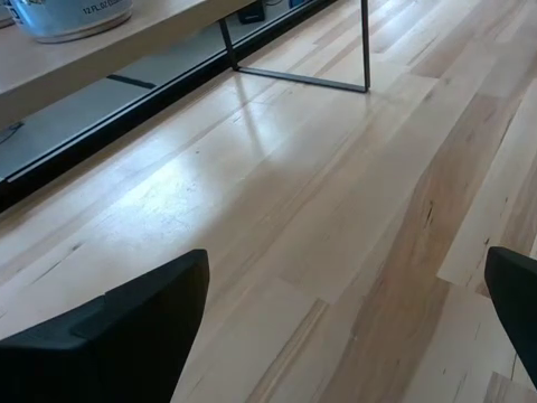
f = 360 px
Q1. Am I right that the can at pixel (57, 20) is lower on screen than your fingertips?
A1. No.

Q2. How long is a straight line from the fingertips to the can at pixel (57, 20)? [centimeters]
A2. 18.0 centimeters.

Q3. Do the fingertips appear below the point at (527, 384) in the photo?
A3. No.

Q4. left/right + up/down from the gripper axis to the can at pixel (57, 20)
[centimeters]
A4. Left: 13.3 centimeters, up: 7.9 centimeters.

